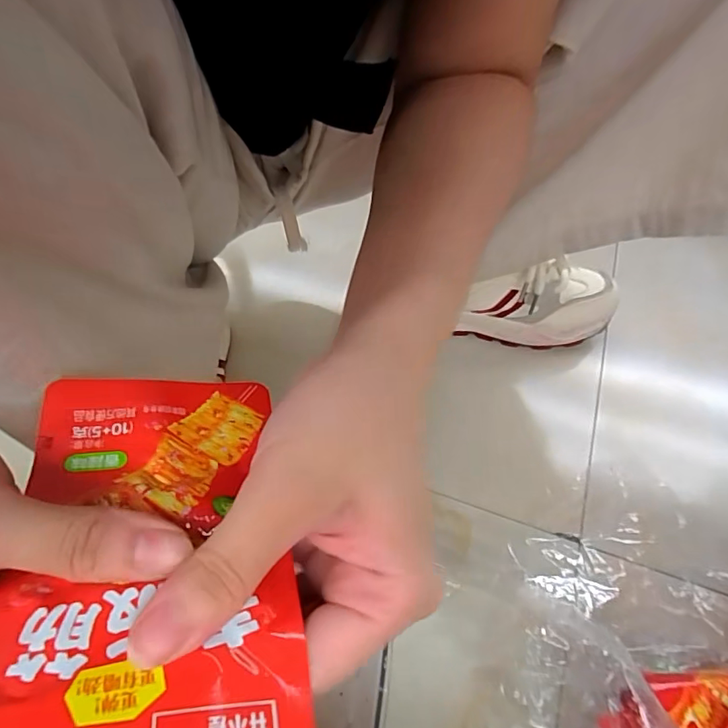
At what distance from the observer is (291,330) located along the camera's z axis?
21.99 inches

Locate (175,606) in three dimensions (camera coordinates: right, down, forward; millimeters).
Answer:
(-48, 62, 111)

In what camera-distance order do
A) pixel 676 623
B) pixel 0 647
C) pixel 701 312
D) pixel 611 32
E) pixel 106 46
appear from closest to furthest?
pixel 0 647 < pixel 106 46 < pixel 611 32 < pixel 676 623 < pixel 701 312

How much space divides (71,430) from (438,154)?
0.195m

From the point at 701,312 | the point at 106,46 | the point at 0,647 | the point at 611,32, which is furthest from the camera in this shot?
the point at 701,312

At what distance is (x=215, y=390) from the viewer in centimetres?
19.3

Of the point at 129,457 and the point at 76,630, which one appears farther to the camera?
the point at 129,457

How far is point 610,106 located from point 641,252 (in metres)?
0.406

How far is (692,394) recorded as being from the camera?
3.877 feet

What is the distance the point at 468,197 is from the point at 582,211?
230 millimetres

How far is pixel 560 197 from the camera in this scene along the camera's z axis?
0.395m

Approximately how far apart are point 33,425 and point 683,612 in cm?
42.1

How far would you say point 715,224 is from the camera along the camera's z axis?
1.168 ft

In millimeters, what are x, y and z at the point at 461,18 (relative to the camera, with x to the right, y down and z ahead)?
(39, -145, 234)

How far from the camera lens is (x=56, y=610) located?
11.1 cm

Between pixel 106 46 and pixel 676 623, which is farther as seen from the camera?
pixel 676 623

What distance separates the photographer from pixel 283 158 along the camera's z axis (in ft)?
1.259

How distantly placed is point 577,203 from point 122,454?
367 mm

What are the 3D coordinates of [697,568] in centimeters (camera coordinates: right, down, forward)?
(24.7, 15.9, 37.4)

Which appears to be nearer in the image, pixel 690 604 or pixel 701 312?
pixel 690 604

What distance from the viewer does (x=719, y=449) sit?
1149 mm

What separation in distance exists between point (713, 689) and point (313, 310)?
463mm

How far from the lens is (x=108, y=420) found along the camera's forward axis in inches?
6.69
